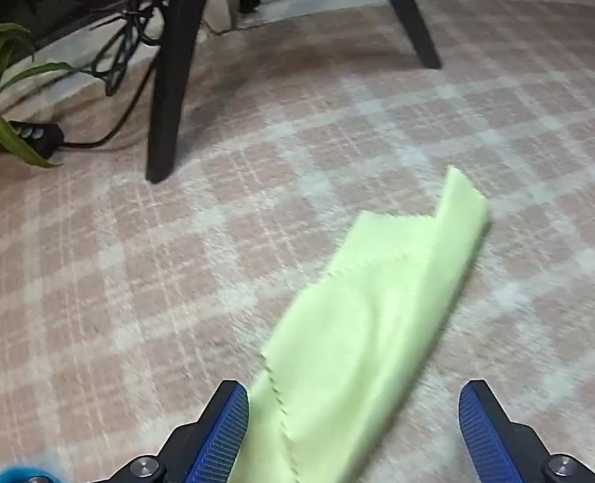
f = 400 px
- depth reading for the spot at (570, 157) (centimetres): 17.3
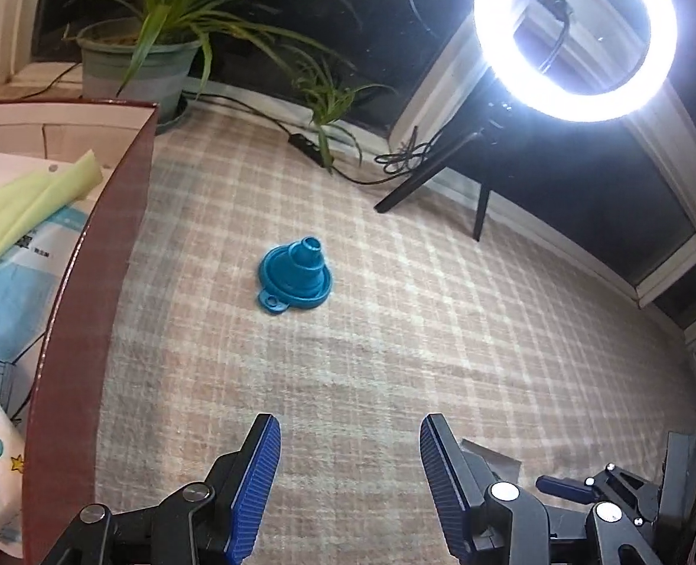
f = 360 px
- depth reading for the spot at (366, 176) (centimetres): 47.9
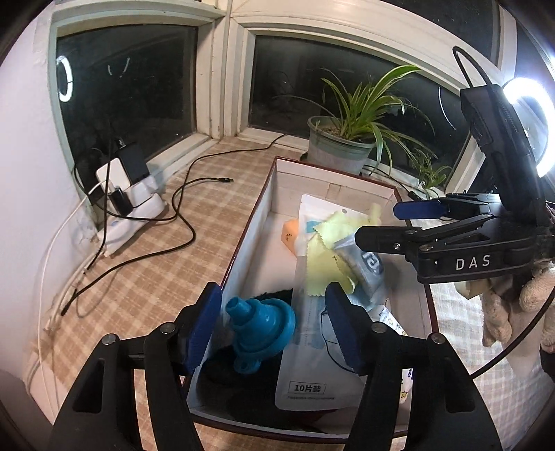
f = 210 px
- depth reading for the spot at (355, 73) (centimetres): 38.0
